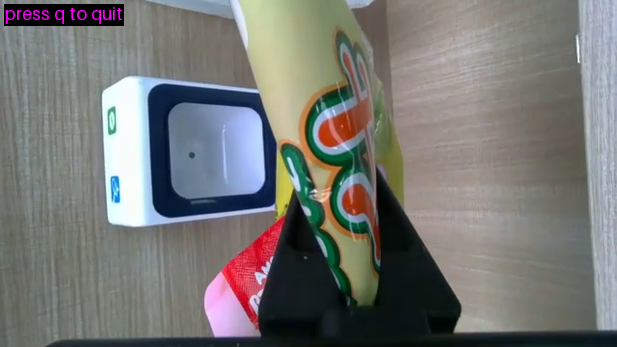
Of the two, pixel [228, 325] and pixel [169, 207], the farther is pixel [169, 207].
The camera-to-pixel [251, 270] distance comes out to 123 mm.
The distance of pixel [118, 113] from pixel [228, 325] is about 158 mm.
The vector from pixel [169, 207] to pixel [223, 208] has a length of 41 mm.
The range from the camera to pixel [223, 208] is 247 mm.
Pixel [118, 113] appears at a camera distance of 204 mm.
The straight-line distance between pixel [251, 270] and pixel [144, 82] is 153 mm.
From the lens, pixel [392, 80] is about 413 mm away.
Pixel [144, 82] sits 204 mm from the camera.
